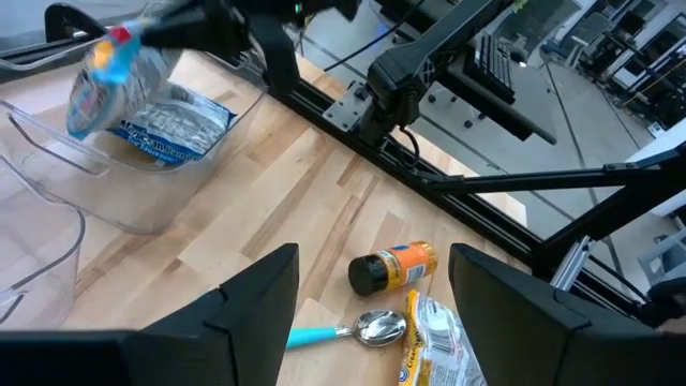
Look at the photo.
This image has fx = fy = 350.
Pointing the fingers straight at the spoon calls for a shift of 0 inches left and 8 inches down.
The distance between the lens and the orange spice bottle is 15 inches.
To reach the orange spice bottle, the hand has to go right.
